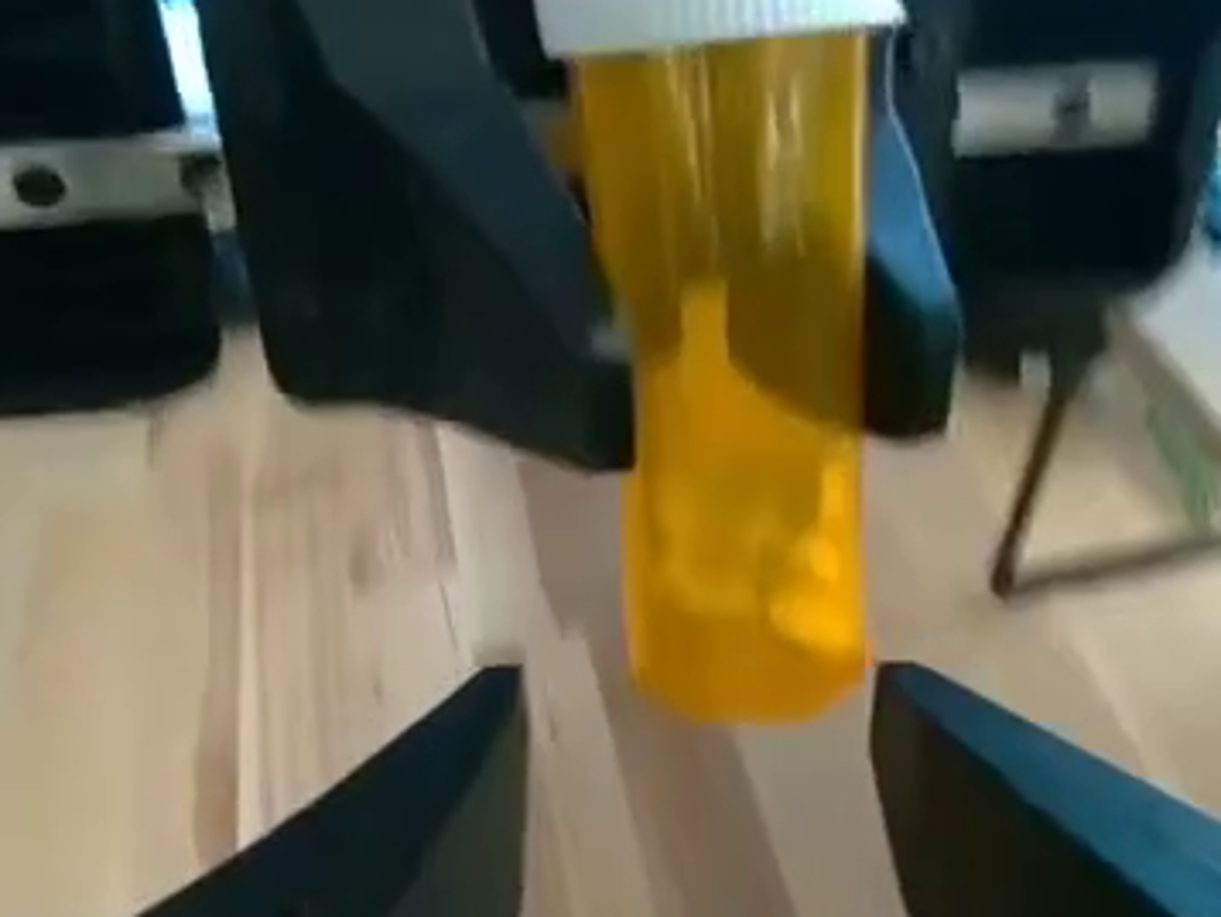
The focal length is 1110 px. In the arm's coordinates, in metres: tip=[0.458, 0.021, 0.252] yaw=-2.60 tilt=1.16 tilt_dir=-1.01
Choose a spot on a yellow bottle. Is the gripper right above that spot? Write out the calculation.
Yellow bottle: at (709, 22)
Spot straight below the gripper: (723, 706)
Error right in the picture ≈ -0.002 m
Error up in the picture ≈ 0.013 m
Picture right, in the arm's axes = (cos(yaw), sin(yaw)) = (cos(-2.60), sin(-2.60)) = (-0.857, -0.516)
Picture up, in the arm's axes = (-sin(yaw), cos(yaw)) = (0.516, -0.857)
Move = error right * picture right + error up * picture up = -0.002 * (-0.857, -0.516) + 0.013 * (0.516, -0.857) = (0.008, -0.010) m
New position = tip + move = (0.458, 0.021) + (0.008, -0.010) = (0.466, 0.011) m
Length of the move = sqrt(0.008^2 + (-0.010)^2) = 0.013 m
Lined up (within 0.02 m)? 0.013 < 0.02, so yes
